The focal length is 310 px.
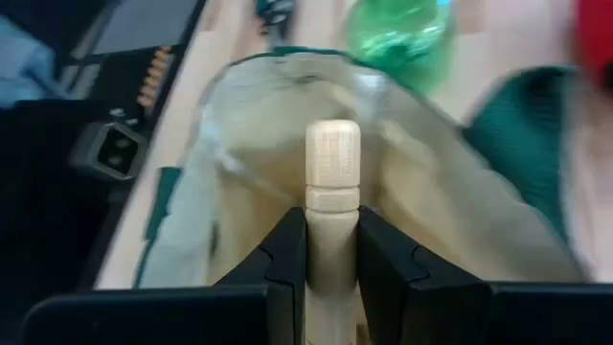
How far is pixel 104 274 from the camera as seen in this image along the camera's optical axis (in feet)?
0.897

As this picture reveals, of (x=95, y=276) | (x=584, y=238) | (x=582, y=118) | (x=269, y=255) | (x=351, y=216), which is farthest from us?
(x=95, y=276)

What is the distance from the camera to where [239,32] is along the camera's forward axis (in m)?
0.360

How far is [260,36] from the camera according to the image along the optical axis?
347 millimetres

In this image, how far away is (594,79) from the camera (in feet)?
0.738

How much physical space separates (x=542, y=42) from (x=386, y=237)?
27.1 centimetres

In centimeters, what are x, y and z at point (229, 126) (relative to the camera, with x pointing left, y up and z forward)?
(2.8, 1.6, 11.4)

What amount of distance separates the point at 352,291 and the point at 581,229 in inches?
7.29

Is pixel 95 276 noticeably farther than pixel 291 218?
Yes

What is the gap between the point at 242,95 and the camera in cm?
11.5

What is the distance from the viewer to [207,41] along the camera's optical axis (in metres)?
0.369

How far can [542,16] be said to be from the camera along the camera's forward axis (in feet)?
0.856

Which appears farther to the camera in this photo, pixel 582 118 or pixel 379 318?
pixel 582 118

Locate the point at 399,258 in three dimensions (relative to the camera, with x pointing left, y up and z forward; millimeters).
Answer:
(-21, -20, 70)

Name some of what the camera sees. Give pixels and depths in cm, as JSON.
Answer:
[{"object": "wooden tool handle", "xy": [333, 192], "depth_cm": 9.1}]

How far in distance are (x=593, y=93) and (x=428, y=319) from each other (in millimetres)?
266

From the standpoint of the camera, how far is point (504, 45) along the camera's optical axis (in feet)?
0.853
